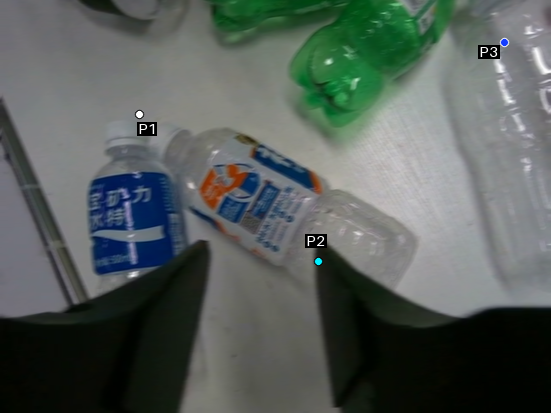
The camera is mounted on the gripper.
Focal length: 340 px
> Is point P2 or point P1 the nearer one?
point P2
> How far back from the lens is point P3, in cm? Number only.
24.3
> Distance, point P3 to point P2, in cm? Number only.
22.8
